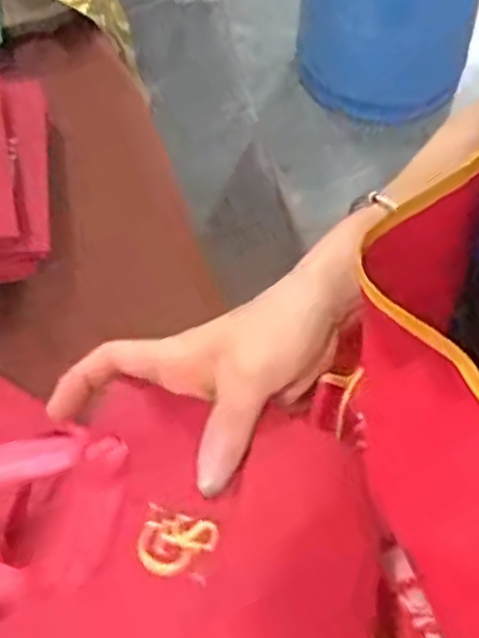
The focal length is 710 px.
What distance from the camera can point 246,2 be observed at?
51.56 inches

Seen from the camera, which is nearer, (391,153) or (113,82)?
(113,82)

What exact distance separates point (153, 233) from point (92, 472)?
0.489m

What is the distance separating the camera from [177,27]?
1.262 m

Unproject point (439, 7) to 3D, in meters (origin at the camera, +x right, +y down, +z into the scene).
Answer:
(0.311, -0.484, 1.080)

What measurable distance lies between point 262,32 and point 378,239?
111.9 cm

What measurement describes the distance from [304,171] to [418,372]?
34.42 inches

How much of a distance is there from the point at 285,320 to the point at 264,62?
102.4 centimetres

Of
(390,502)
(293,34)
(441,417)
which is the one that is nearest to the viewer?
(441,417)

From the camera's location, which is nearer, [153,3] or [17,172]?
[17,172]

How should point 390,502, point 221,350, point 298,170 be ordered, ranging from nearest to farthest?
1. point 390,502
2. point 221,350
3. point 298,170

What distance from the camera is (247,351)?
32.9 centimetres

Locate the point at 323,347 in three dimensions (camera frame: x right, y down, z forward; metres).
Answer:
(0.039, 0.013, 0.330)

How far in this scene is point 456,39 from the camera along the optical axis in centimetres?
110.2

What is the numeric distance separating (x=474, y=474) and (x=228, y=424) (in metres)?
0.111

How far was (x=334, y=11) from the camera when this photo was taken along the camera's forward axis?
1032 mm

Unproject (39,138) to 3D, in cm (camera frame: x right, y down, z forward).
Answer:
(-13.4, -12.1, 47.5)

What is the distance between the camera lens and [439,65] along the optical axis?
43.79 inches

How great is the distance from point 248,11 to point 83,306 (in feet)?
2.646

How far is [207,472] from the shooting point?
317mm

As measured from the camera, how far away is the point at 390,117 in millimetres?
1125

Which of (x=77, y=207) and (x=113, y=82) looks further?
(x=77, y=207)

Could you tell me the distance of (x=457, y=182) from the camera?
26.6 centimetres
